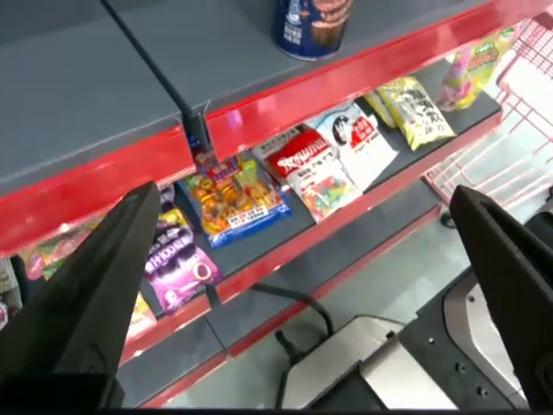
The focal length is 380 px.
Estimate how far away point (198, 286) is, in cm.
63.4
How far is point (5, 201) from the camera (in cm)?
23.7
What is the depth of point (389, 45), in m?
0.361
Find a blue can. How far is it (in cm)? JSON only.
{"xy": [309, 19], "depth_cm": 30.0}
